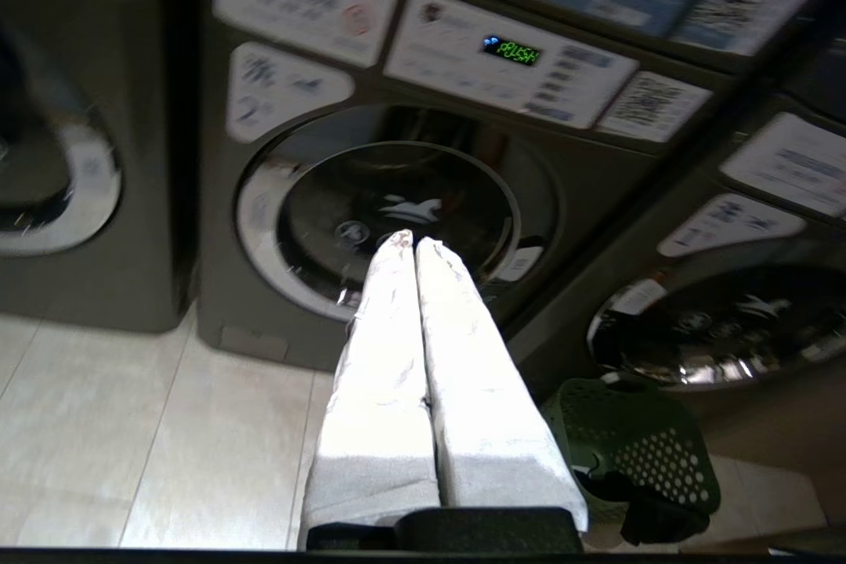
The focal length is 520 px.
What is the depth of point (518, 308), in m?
1.121
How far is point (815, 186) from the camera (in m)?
0.716
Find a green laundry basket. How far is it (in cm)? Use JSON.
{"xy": [626, 432], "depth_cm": 135.0}
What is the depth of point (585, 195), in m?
0.801
